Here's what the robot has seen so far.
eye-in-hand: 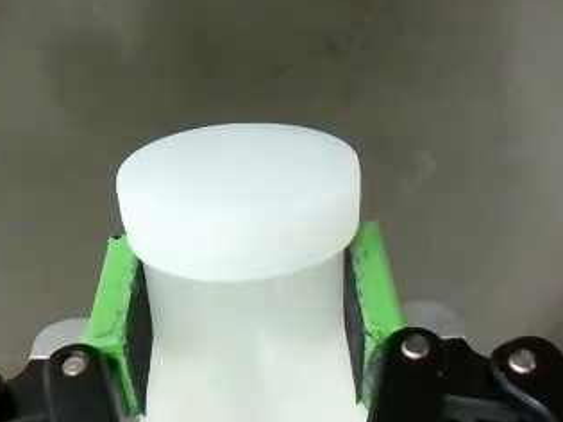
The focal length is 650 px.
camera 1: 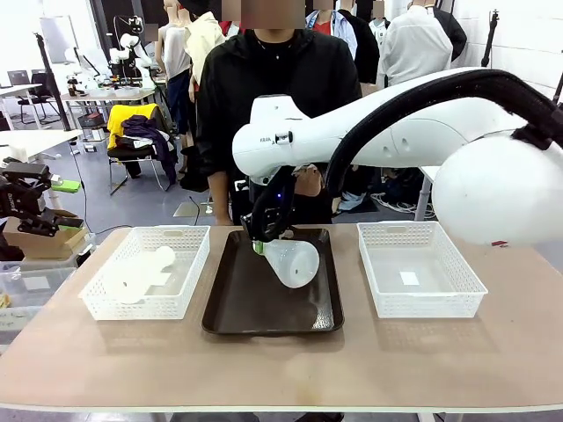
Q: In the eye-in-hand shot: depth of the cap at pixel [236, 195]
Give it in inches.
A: 4.9
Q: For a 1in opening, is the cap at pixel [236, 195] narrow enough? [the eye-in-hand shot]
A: no
